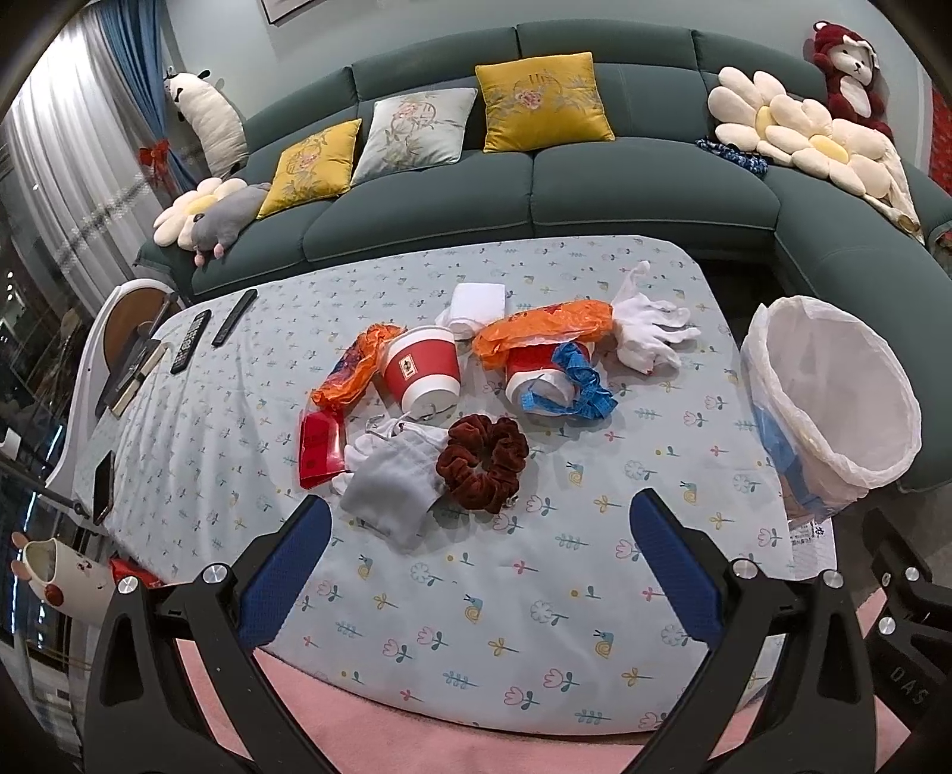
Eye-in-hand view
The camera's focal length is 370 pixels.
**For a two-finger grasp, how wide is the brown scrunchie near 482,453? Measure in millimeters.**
About 63 millimeters.

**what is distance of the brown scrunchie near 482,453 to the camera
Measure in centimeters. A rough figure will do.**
About 30 centimeters.

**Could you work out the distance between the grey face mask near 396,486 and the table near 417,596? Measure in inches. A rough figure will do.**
About 3 inches.

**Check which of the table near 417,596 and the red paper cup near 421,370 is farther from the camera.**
The red paper cup.

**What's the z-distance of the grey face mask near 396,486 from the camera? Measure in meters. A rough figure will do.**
About 0.27 meters.

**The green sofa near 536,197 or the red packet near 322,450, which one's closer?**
The red packet.

